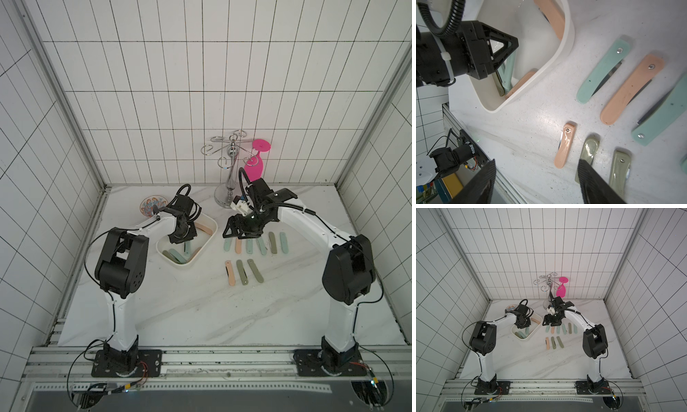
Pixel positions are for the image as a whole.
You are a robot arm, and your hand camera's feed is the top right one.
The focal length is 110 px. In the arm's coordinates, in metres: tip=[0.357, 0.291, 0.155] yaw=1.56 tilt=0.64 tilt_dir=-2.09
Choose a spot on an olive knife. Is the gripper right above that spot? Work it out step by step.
Olive knife: at (498, 82)
Where the gripper would land: (577, 120)
Gap right in the image ~ -0.202 m
Gap up in the image ~ 0.061 m
Image right, in the arm's axes = (cos(yaw), sin(yaw)) = (cos(1.56), sin(1.56)) = (0.011, 1.000)
Image up, in the arm's axes = (-sin(yaw), cos(yaw)) = (-1.000, 0.011)
Move = gap right * image right + gap up * image up = -0.202 * (0.011, 1.000) + 0.061 * (-1.000, 0.011) = (-0.063, -0.201) m
Target = tip + move = (0.357, 0.291) + (-0.063, -0.201) = (0.294, 0.090) m
Distance to move = sqrt((-0.063)**2 + (-0.201)**2) = 0.211 m
Lined up (within 0.02 m)? 0.211 >= 0.02, so no
